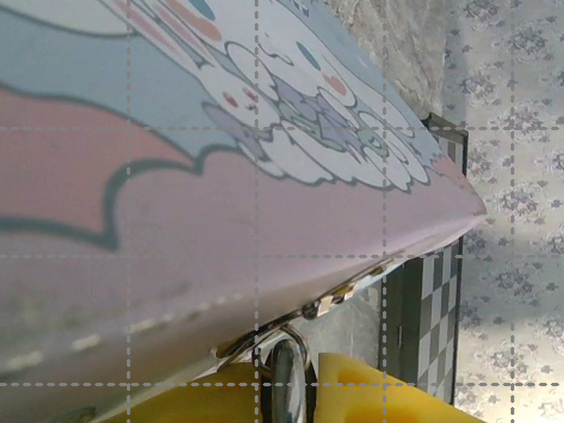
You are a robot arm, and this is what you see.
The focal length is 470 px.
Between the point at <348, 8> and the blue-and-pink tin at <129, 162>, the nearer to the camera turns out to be the blue-and-pink tin at <129, 162>.
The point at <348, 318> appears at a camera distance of 0.404 m.
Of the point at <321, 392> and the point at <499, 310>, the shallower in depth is the point at <321, 392>.
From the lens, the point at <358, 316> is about 0.422 m away.
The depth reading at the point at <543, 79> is 0.660 m.
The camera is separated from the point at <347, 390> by 0.076 m.
